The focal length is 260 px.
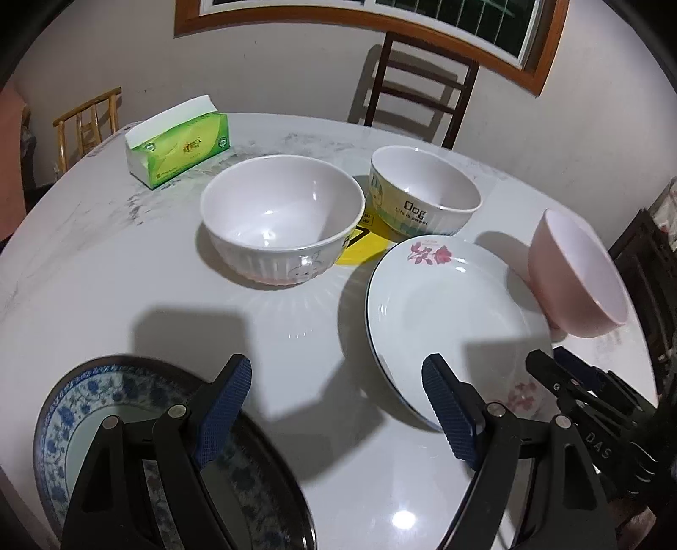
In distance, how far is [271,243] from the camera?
0.217 metres

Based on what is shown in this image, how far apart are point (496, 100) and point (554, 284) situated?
1.049 metres

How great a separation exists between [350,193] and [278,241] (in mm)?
76

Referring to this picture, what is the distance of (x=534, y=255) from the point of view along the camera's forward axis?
19.9cm

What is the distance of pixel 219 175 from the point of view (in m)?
0.169

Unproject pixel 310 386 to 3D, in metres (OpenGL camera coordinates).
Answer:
(-0.017, -0.062, -0.155)

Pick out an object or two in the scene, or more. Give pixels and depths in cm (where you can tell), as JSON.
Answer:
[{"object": "yellow card", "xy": [360, 250], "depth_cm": 23.1}, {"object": "white plate", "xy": [449, 322], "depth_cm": 19.9}, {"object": "tissue pack", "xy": [178, 140], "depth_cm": 23.6}, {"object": "ribbed bowl", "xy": [282, 222], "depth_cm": 22.6}, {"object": "lettered bowl", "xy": [423, 197]}, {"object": "blue plate", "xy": [64, 427]}]

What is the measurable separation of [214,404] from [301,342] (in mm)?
101

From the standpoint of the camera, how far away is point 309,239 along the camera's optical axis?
0.221 meters

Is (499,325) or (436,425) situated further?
(499,325)

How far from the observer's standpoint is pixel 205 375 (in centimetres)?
14.6

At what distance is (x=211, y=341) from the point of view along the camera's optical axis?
6.33 inches

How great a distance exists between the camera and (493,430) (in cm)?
6.0

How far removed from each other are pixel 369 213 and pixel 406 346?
14.9cm

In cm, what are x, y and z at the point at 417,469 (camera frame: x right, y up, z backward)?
(5.0, -11.5, -12.9)

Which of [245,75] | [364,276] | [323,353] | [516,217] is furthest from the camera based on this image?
[245,75]

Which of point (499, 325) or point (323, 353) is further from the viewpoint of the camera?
point (499, 325)

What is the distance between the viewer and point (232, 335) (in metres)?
0.166
